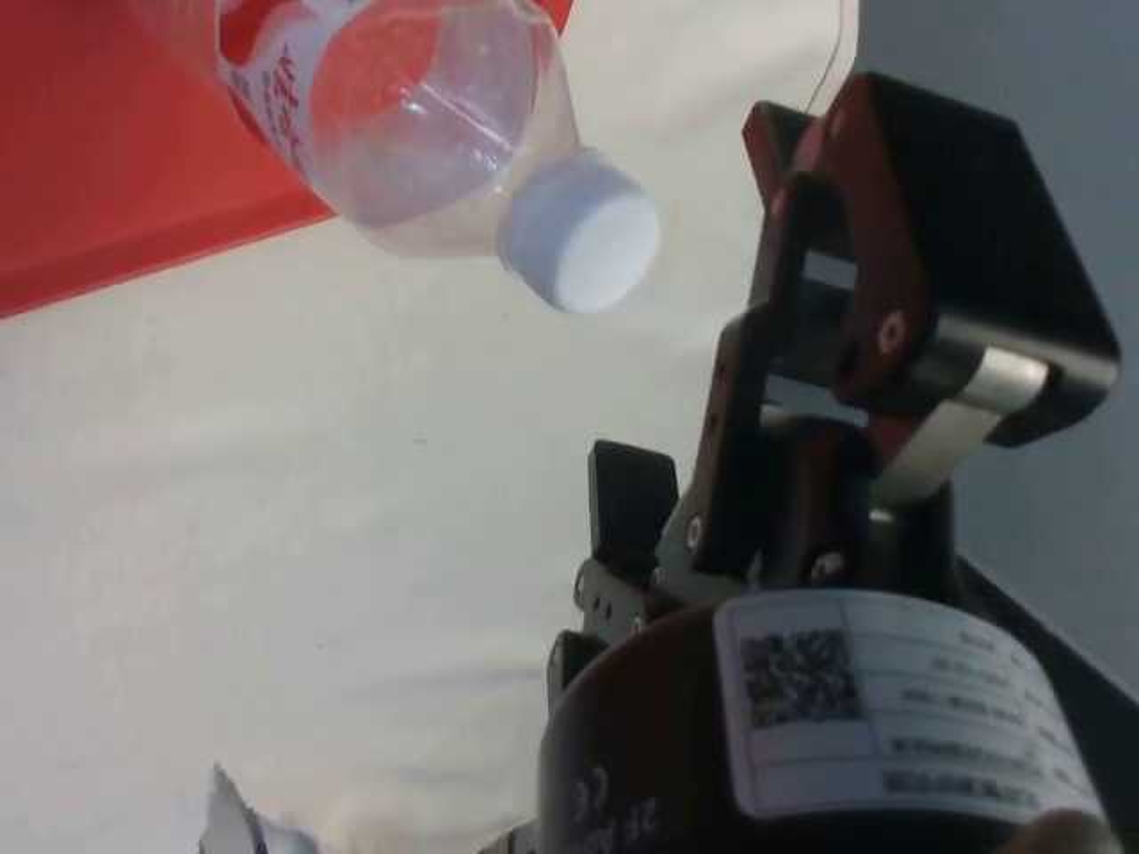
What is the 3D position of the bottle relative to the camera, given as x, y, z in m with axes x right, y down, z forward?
(-0.033, -0.073, 0.238)
